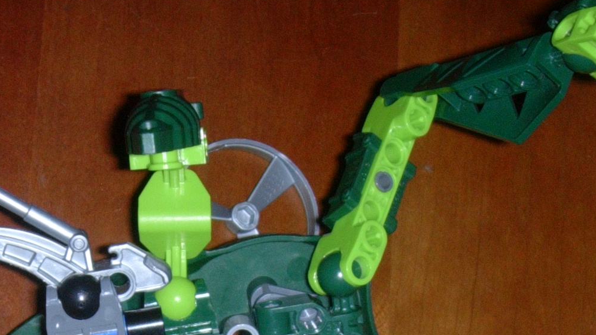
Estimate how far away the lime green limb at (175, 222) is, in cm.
39.1
